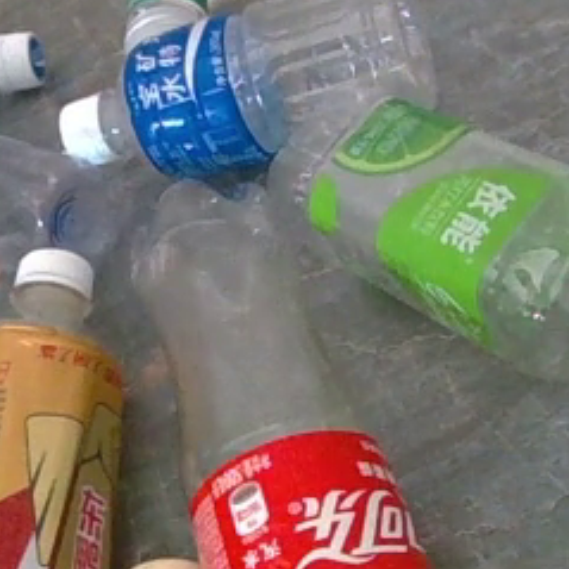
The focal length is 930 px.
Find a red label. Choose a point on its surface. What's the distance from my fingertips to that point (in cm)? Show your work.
Where the fingertips would meet: at (287, 554), depth ~ 9.3 cm
Red label: at (303, 520), depth ~ 24.5 cm
Forward = object depth - fingertip depth = 24.5 - 9.3 = 15.2 cm
Right of the fingertips ~ 0.5 cm
Down from the fingertips ~ 4.8 cm
Distance = sqrt(forward**2 + right**2 + down**2) = sqrt(15.2**2 + 0.5**2 + 4.8**2) = 15.9 cm
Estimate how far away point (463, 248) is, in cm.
28.0
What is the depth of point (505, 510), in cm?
28.6
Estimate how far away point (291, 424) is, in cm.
26.7
